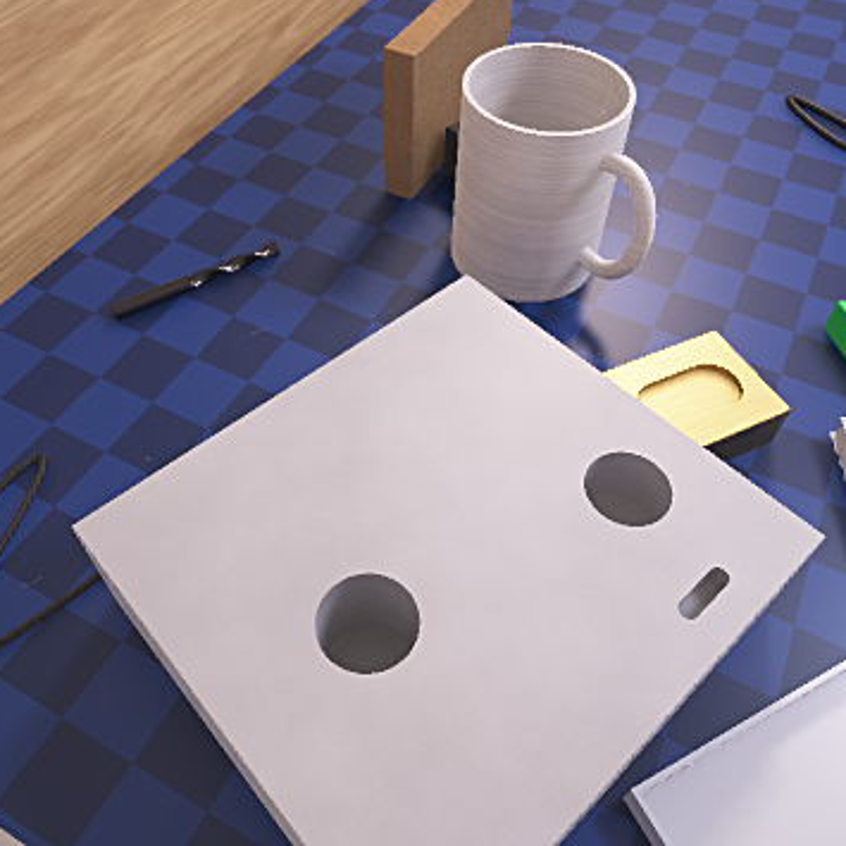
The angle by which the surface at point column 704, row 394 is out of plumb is 90 deg.
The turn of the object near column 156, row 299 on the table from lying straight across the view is 34 deg.
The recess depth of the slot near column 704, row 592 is 0.01 metres.
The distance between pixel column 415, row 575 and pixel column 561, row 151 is 0.22 metres.
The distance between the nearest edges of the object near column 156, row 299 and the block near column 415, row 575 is 0.13 metres.
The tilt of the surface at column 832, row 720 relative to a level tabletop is 0 deg.
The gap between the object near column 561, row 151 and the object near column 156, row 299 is 0.10 metres.
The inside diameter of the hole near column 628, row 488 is 0.03 metres.
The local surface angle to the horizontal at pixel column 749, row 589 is 0 deg.
